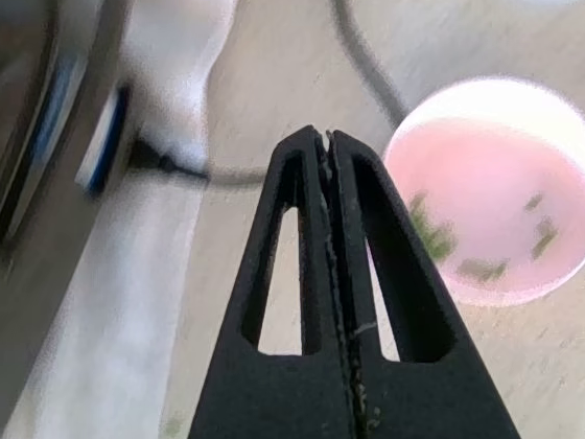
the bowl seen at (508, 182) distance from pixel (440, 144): 4.4 cm
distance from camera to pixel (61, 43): 25.4 cm
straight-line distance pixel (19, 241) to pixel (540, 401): 28.8 cm
